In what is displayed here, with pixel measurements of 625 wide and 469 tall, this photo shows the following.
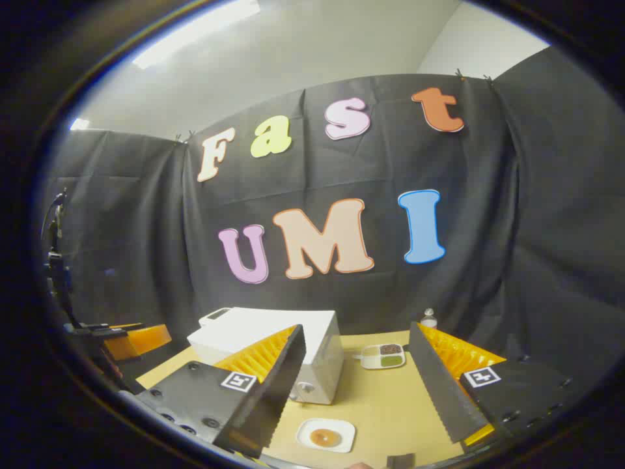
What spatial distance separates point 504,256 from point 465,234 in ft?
0.74

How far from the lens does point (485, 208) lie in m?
0.56

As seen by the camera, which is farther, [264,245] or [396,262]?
[264,245]

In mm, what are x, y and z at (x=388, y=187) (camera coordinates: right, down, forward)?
(266, -191, 688)

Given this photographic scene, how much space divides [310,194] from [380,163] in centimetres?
29.4

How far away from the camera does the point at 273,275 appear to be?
0.89 metres

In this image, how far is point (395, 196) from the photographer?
684 mm

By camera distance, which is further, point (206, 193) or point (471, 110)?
point (206, 193)

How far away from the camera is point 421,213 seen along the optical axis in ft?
2.16

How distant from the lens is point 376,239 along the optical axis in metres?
0.72

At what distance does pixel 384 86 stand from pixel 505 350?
1.48 m

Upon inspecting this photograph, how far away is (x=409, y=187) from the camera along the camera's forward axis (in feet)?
2.18

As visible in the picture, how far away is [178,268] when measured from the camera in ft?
3.43

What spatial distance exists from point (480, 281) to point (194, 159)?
158.8 cm

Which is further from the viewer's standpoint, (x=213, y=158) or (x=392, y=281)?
(x=213, y=158)

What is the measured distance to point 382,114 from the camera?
0.67m

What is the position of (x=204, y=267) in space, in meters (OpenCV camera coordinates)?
(-0.610, 0.196, 1.036)

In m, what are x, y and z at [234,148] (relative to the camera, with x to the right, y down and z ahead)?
(-0.415, -0.484, 0.914)

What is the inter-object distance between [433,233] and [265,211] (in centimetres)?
67.1

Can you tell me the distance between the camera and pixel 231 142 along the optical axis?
3.017ft

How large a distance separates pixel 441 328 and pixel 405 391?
404mm
